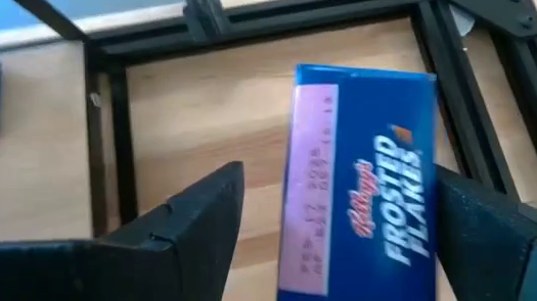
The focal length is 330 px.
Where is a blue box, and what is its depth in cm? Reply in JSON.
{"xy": [357, 244], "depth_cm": 8.4}
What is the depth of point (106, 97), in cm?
20.5
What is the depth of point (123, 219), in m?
0.187
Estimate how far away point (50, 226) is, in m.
0.155
